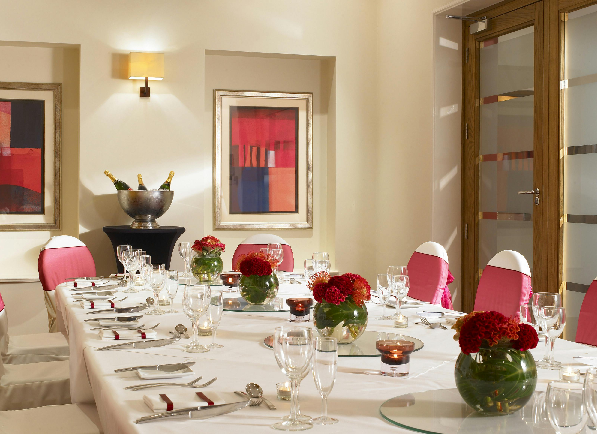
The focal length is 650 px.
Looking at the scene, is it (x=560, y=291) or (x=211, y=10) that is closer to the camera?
(x=560, y=291)

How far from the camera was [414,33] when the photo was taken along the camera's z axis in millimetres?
5267

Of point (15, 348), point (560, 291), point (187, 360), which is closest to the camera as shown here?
point (187, 360)

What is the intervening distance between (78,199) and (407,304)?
143 inches

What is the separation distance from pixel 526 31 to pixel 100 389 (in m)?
3.88

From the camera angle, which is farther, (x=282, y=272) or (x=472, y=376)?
(x=282, y=272)

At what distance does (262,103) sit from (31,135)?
6.60ft

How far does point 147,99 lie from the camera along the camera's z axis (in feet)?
17.6

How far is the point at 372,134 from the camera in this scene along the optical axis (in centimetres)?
590

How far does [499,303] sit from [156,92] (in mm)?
3588

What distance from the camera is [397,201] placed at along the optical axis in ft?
18.4

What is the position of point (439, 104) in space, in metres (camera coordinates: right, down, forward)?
(1.09, -0.87, 5.03)

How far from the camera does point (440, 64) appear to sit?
503cm

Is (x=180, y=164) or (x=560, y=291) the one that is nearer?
(x=560, y=291)

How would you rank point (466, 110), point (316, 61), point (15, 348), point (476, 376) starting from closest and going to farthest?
point (476, 376) → point (15, 348) → point (466, 110) → point (316, 61)

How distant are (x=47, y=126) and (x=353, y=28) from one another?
2805 millimetres

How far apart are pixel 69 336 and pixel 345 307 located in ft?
3.69

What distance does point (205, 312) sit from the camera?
1.86 meters

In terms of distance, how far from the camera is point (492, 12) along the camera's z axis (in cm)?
475

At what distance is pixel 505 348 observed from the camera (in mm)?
1276

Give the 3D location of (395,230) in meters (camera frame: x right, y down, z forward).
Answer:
(0.84, 0.11, 5.63)

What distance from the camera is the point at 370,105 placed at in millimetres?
5870

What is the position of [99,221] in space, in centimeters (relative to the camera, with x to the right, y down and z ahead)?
(-164, 4, 532)
